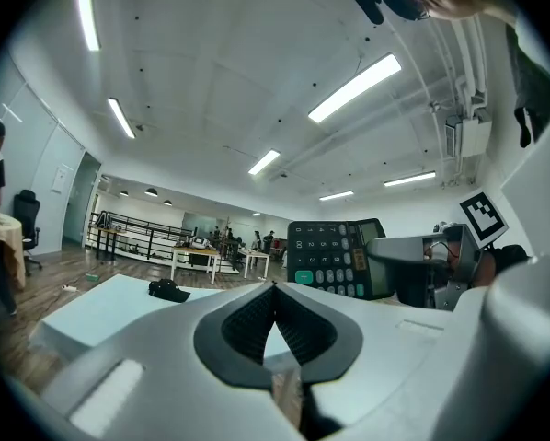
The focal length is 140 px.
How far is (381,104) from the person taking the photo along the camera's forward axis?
1557 millimetres

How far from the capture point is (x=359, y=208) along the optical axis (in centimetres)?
467.0

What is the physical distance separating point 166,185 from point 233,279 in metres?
3.212

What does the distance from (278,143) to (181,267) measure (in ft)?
13.728

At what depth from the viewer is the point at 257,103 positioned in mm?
2122

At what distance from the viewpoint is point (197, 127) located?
2.776 meters

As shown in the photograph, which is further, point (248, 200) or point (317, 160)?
point (248, 200)

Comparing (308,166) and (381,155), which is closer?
(381,155)

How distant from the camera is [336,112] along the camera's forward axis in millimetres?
2006

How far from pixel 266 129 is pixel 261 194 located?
2.341m

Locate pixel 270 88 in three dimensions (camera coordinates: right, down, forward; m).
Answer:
(-0.073, -2.224, 1.796)

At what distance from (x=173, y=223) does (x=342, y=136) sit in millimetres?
7681

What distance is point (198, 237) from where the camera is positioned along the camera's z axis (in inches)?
115.86

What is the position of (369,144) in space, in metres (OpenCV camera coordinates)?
(2.058, -1.653, 2.435)

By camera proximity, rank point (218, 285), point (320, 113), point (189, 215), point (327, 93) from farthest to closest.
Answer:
point (189, 215)
point (218, 285)
point (327, 93)
point (320, 113)

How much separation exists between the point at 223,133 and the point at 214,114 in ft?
2.005

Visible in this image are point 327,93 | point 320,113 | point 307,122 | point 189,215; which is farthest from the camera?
point 189,215

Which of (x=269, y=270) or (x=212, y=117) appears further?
(x=269, y=270)

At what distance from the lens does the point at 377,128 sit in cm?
201.2

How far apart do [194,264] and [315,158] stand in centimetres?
455.9

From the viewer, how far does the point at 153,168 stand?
9.936ft

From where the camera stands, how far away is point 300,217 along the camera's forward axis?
5.582 metres

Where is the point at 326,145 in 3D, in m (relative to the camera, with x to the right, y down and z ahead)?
(1.180, -1.688, 2.797)
